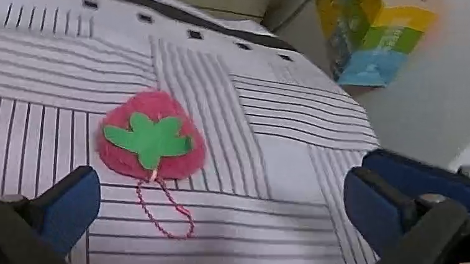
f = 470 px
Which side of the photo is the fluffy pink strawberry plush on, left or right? left
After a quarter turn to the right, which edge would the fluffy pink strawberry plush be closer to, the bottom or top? top
